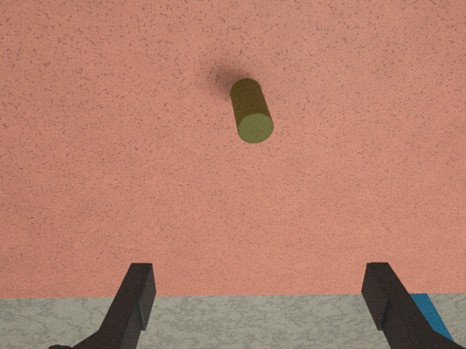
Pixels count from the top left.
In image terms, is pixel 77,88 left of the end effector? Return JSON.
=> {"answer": true}
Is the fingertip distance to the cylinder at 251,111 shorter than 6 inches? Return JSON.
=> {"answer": false}
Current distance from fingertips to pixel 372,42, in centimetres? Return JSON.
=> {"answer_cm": 35.4}
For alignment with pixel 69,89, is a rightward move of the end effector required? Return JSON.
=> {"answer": false}
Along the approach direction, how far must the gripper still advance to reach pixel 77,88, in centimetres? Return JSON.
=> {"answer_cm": 28.5}
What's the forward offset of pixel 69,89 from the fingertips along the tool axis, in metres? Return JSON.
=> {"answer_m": 0.284}
